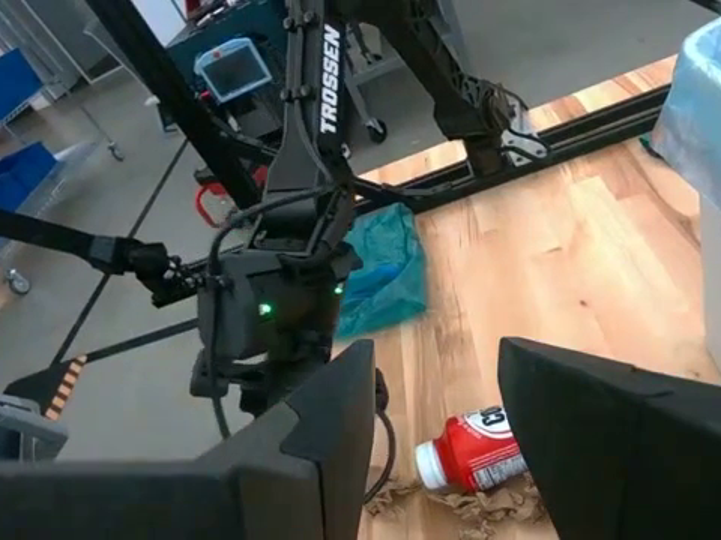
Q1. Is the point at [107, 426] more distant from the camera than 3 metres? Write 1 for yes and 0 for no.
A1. 0

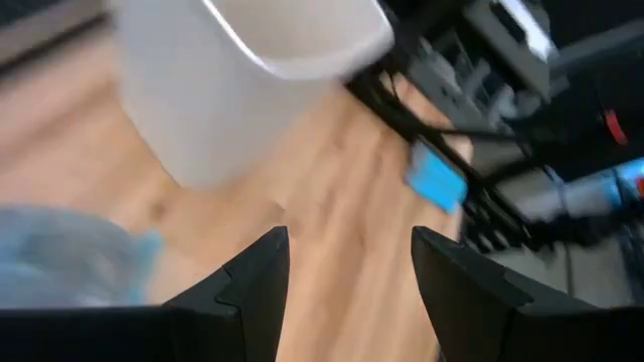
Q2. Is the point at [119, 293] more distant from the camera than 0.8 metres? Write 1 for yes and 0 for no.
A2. 0

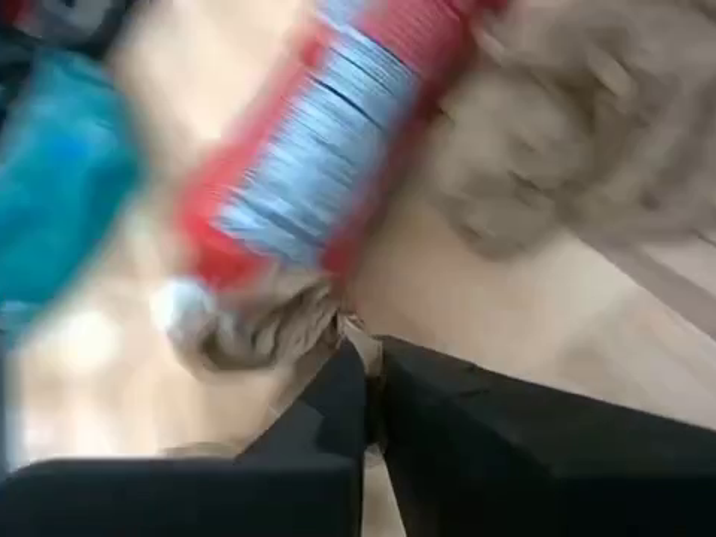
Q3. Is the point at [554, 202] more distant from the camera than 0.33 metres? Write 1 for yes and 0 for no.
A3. 0

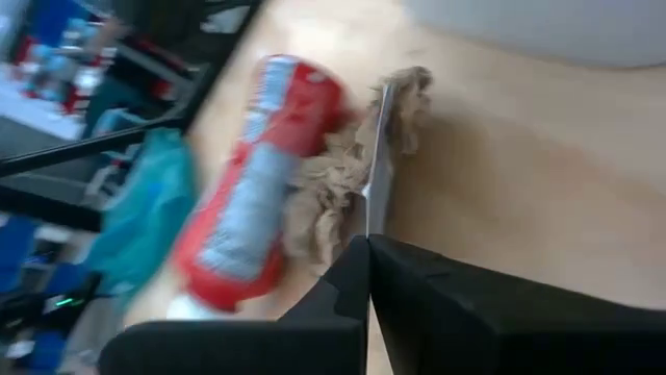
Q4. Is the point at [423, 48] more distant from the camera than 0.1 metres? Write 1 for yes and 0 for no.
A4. 1

